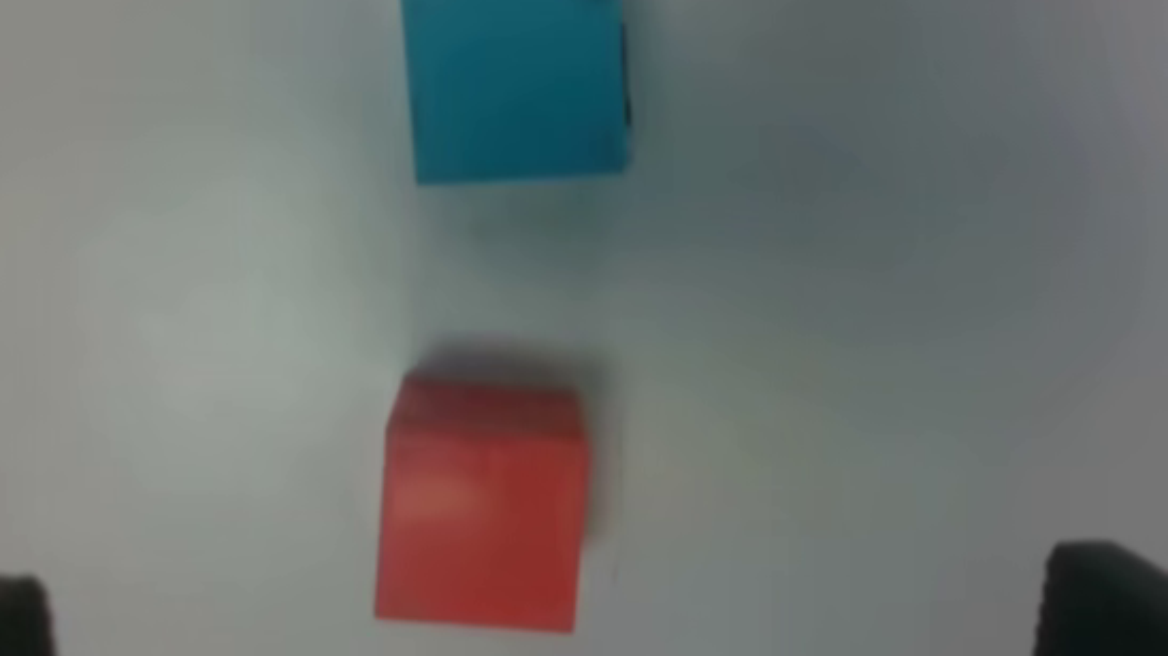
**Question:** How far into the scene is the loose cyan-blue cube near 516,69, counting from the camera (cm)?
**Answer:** Its depth is about 23.9 centimeters.

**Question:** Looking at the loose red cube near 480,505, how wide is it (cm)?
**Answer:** Maybe 4.0 centimeters.

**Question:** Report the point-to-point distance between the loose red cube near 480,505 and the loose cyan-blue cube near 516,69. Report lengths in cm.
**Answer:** I'd say 8.4 centimeters.

